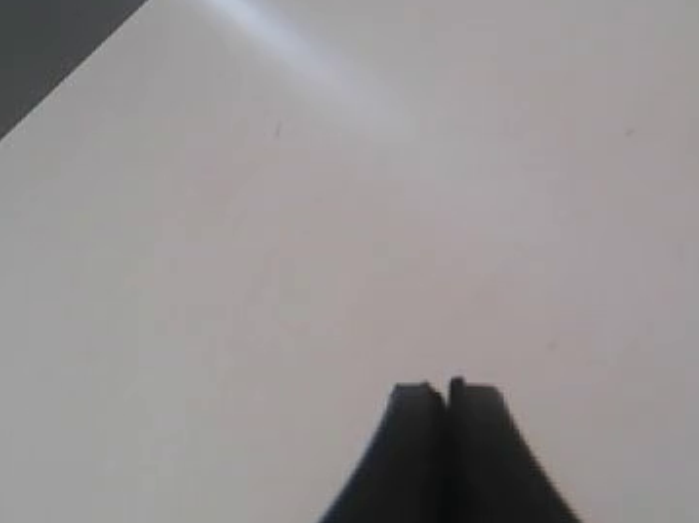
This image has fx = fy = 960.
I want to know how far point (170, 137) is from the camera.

24.0 in.

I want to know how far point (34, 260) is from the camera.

26.5 in.

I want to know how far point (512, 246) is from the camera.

13.1 in.

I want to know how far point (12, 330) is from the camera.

25.1 in.

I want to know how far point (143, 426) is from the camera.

18.1 in.

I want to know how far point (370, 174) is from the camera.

16.5 in.

